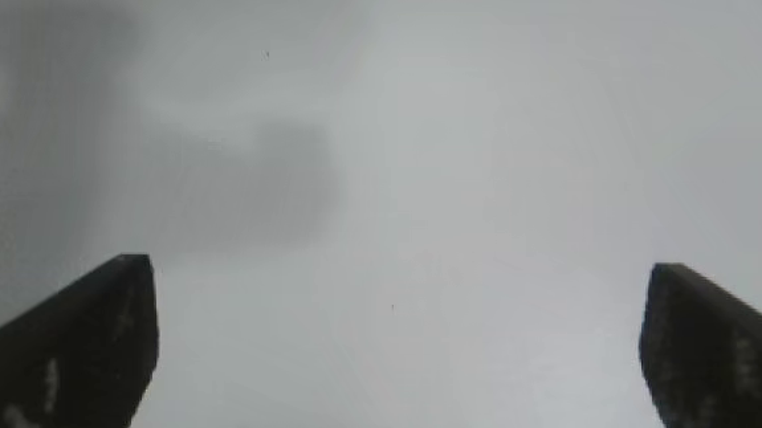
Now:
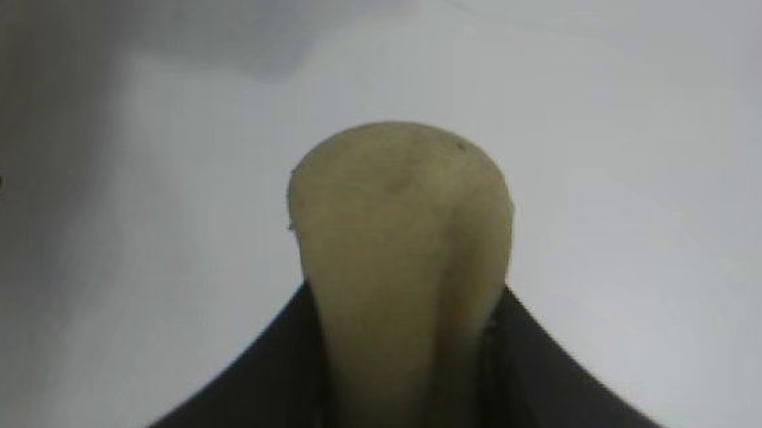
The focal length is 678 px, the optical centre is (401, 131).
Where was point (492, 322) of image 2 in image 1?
on the gripper
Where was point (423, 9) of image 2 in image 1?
out of view
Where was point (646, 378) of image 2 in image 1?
[560, 6]
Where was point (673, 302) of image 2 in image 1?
out of view
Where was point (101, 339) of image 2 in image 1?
out of view
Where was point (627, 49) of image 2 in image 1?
out of view
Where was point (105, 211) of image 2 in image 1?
out of view
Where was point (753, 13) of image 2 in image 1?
out of view
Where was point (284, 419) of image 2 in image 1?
on the gripper
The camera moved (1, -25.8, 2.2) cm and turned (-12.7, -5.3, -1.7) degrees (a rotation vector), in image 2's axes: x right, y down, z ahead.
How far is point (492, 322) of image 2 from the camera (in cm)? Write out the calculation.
Same point in image 1: it moves with the camera, so can't triangulate
Depth ≈ 9.5 cm
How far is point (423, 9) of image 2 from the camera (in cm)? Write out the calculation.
Same point in image 1: out of view, so can't triangulate
Depth ≈ 31.8 cm
